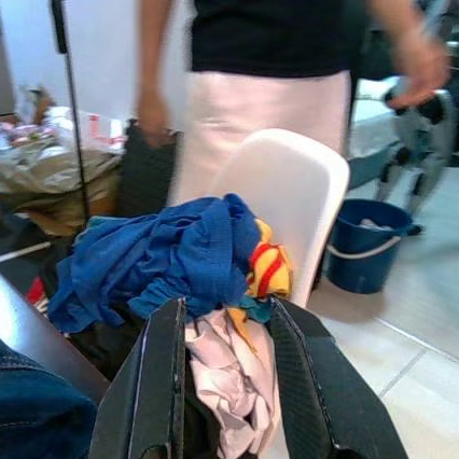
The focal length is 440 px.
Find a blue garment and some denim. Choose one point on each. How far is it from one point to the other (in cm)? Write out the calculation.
Blue garment: pixel (189, 252), depth ≈ 49.2 cm
Denim: pixel (2, 430), depth ≈ 21.1 cm
Offset in the image plane ≈ 12.3 cm
Depth offset = 49.2 - 21.1 = 28.1 cm
Distance = √(offset in the image plane² + depth offset²) = √(12.3² + 28.1²) = 30.7 cm
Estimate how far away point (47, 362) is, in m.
0.309
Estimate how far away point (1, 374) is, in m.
0.226
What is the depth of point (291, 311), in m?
0.100
